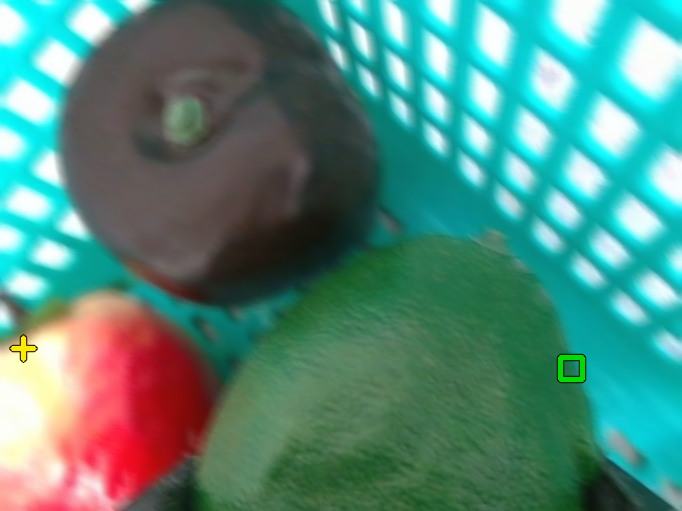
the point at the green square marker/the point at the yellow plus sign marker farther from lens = The point at the yellow plus sign marker.
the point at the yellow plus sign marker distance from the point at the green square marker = 10.0 centimetres.
